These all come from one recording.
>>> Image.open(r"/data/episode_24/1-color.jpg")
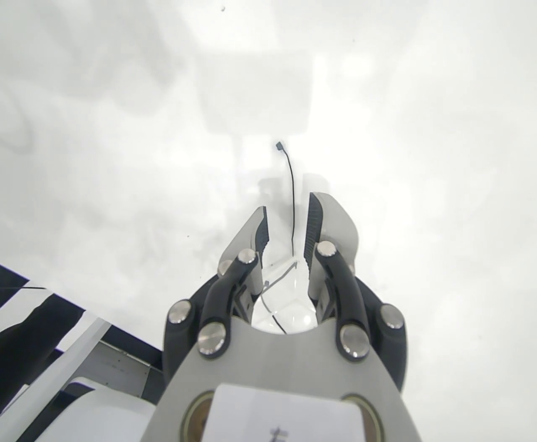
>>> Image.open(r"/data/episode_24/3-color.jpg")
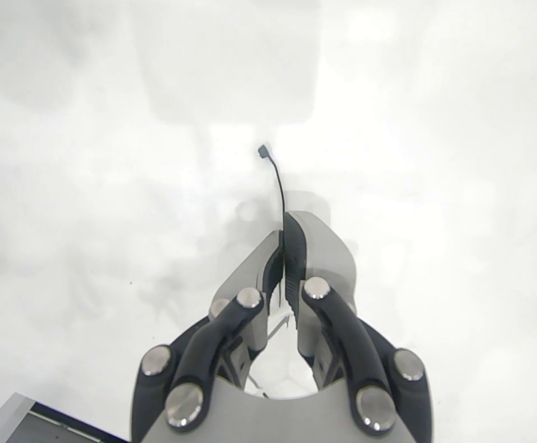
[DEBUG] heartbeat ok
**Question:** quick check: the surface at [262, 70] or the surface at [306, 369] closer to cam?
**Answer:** That's the surface at [262, 70].

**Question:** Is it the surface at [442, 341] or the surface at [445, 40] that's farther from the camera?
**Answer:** I think the surface at [442, 341].

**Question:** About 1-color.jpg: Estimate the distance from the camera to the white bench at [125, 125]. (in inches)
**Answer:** I'd say 4.9 inches.

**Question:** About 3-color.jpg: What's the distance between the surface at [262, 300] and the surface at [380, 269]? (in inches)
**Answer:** I get 3.4 inches.

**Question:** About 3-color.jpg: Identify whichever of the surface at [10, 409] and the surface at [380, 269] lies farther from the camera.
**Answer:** The surface at [10, 409] is further away.

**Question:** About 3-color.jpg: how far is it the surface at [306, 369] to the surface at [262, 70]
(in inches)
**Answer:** I get 7.5 inches.

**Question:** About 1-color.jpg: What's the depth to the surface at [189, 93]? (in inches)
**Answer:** Depth: 4.5 inches.

